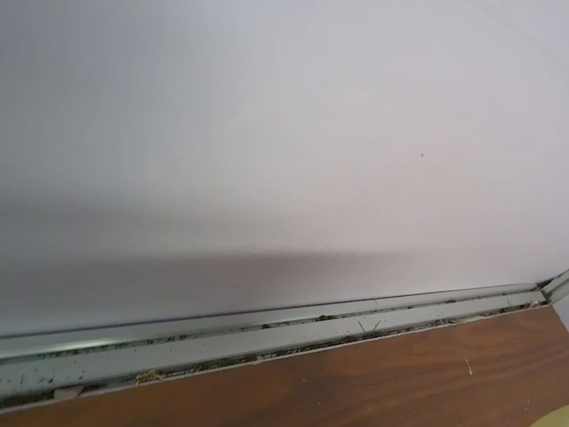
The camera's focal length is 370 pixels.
Input: Quick one: the point at (531, 403) or the point at (100, 411), which is farther out from the camera?
Output: the point at (531, 403)
Input: distance from the point at (348, 177) to the point at (106, 355), in inches?
Output: 8.6 in
Input: Looking at this photo, what's the depth of the point at (353, 340), in inches?
Output: 15.1 in
Input: Along the viewing direction, how far away is the point at (348, 177), in inches?
Output: 9.6 in
